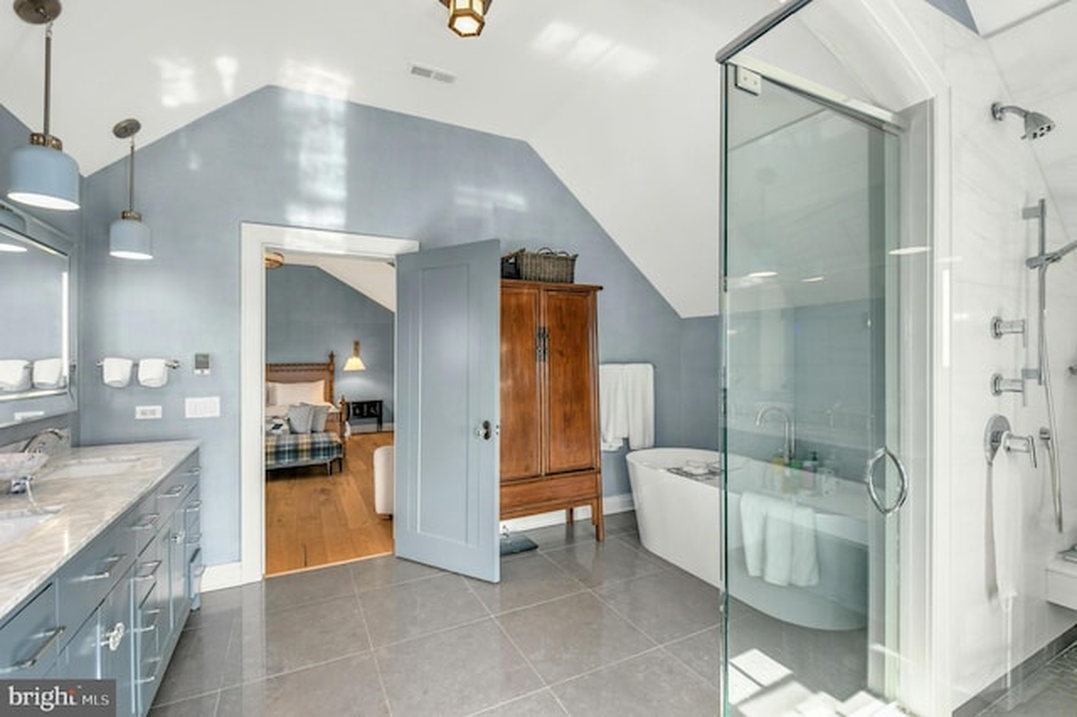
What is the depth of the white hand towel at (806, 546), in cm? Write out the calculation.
Endpoints: (804, 506), (804, 587)
True span ~ 29.1 cm
Apparent span = 587 - 506 = 81 px
Focal length ~ 490 px
Depth = focal length * true span / apparent span = 490 * 29.1 / 81 = 176.0 cm
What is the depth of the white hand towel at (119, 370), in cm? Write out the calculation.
Endpoints: (100, 365), (133, 365)
True span ~ 18.4 cm
Apparent span = 133 - 100 = 33 px
Depth = focal length * true span / apparent span = 490 * 18.4 / 33 = 273.2 cm
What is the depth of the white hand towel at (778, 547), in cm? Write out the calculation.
Endpoints: (780, 501), (776, 585)
True span ~ 30.0 cm
Apparent span = sqrt((780 - 776)**2 + (585 - 501)**2) = 84 px
Depth = focal length * true span / apparent span = 490 * 30.0 / 84 = 175.0 cm
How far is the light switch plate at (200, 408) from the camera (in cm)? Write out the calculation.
Endpoints: (184, 408), (221, 406)
True span ~ 22.4 cm
Apparent span = sqrt((221 - 184)**2 + (408 - 406)**2) = 37 px
Depth = focal length * true span / apparent span = 490 * 22.4 / 37 = 296.6 cm
